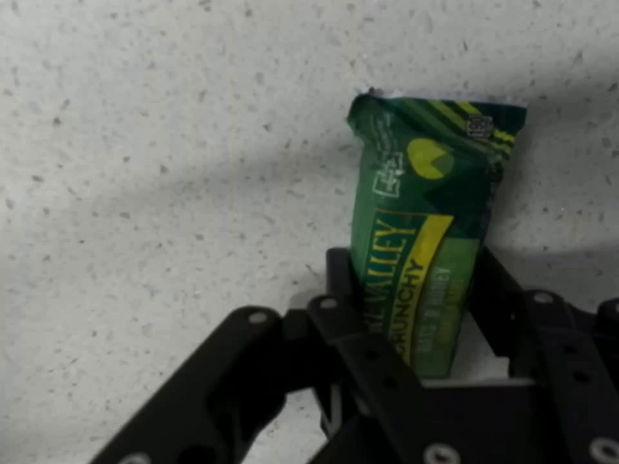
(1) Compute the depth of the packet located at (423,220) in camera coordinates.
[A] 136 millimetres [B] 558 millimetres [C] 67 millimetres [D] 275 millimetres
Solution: A
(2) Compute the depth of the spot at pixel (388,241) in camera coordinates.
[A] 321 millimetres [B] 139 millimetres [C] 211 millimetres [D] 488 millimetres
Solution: B
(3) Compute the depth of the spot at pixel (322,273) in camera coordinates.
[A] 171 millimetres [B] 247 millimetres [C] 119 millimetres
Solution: A
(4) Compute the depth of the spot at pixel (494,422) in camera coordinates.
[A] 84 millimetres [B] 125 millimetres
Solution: A
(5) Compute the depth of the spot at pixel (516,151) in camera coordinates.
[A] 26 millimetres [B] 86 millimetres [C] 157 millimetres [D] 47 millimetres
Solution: C
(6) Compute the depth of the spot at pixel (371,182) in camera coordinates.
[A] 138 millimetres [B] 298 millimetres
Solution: A
